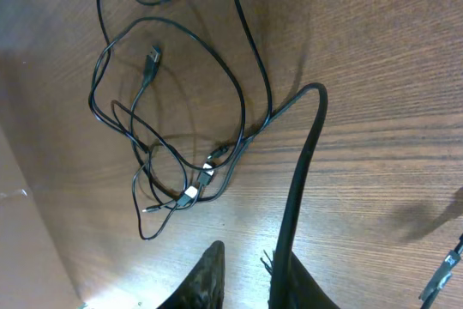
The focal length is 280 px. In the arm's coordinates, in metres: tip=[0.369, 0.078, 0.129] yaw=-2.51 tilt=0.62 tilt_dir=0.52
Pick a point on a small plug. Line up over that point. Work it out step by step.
Small plug: at (154, 56)
Going straight down, the gripper lands at: (365, 146)
Error right in the image ≈ -0.228 m
Error up in the image ≈ 0.058 m
Image right, in the arm's axes = (cos(yaw), sin(yaw)) = (cos(-2.51), sin(-2.51)) = (-0.807, -0.590)
Image up, in the arm's axes = (-sin(yaw), cos(yaw)) = (0.590, -0.807)
Move = error right × image right + error up × image up = -0.228 × (-0.807, -0.590) + 0.058 × (0.590, -0.807) = (0.218, 0.088) m
Target = tip + move = (0.369, 0.078) + (0.218, 0.088) = (0.587, 0.166) m
Distance to move = √(0.218² + 0.088²) = 0.235 m
Lined up to begin with (within 0.02 m)? 0.235 ≥ 0.02, so no
